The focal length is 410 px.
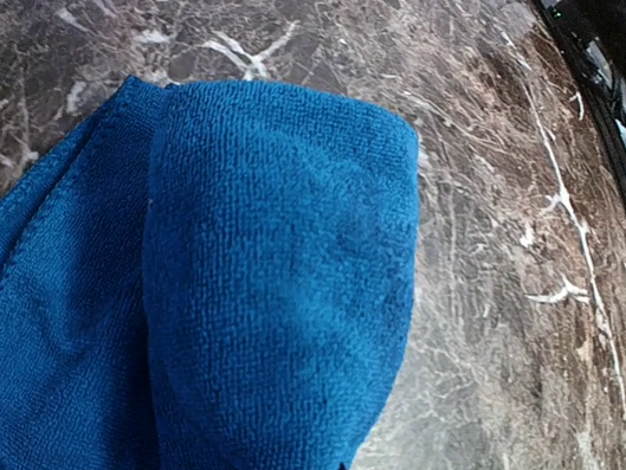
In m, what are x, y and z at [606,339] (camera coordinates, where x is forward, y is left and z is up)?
(0.214, -0.195, -0.065)

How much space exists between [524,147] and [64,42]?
268 millimetres

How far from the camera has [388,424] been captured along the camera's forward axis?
135 mm

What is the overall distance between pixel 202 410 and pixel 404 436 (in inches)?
3.75

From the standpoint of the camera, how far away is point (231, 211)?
79 millimetres

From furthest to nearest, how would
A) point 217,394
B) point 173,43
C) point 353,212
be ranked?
point 173,43, point 353,212, point 217,394

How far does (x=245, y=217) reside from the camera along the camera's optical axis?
3.11 inches

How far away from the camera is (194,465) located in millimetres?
78

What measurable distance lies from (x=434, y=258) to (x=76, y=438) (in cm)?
15.0

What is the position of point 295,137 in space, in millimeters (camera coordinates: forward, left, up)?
(92, 4, 22)

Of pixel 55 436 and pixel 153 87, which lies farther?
pixel 153 87

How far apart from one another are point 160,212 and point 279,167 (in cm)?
2.9

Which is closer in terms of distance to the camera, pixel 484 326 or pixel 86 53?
pixel 86 53

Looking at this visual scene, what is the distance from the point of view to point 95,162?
11.6 cm

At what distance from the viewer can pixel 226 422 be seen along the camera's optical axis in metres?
0.067

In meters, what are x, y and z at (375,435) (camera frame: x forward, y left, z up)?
(0.132, -0.023, -0.071)

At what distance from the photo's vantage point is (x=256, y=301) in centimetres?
7.4

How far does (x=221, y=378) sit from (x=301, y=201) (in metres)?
0.039

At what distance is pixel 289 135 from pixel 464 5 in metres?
0.303

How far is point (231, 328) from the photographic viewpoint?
72mm

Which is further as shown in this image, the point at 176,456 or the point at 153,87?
the point at 153,87

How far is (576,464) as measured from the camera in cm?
16.8

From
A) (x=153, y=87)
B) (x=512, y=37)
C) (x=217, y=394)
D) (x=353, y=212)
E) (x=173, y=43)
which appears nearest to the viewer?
(x=217, y=394)
